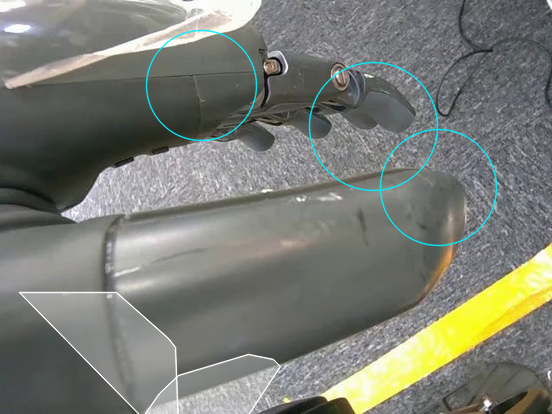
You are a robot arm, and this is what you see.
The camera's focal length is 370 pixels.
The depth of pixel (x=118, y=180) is 1.16m.
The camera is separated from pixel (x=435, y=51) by 0.69m.
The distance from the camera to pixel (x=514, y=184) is 0.55m.
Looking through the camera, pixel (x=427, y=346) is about 0.56m away.
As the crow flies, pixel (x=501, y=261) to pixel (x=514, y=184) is 0.12m.
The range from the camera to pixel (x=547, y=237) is 0.51m.
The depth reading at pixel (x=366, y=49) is 0.79m.
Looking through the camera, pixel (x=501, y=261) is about 0.53m away.
